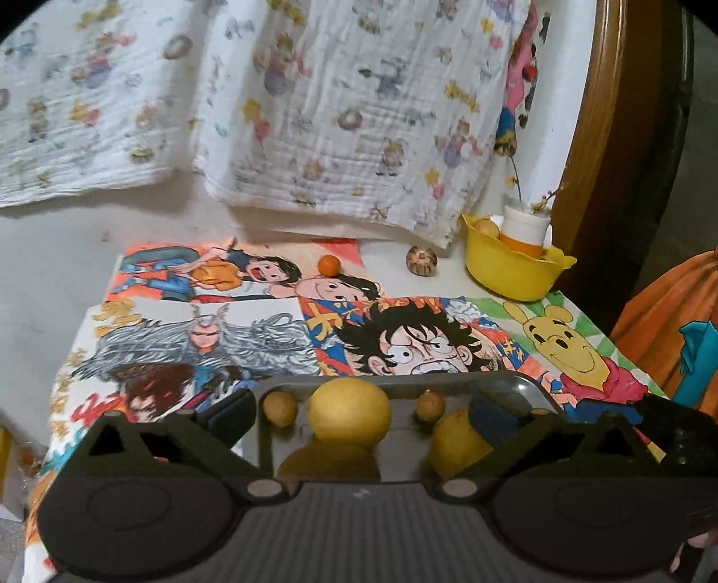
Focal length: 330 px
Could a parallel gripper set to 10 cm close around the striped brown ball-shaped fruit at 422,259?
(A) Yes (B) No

(A) Yes

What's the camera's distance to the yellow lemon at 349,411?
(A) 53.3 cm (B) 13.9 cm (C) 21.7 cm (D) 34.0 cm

(C) 21.7 cm

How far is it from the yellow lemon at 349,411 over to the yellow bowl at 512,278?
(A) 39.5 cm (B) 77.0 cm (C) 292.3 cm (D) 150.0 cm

(A) 39.5 cm

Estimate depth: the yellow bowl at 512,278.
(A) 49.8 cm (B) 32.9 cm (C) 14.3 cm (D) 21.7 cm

(A) 49.8 cm

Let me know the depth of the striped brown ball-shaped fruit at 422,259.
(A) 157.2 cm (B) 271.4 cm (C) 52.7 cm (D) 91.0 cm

(C) 52.7 cm

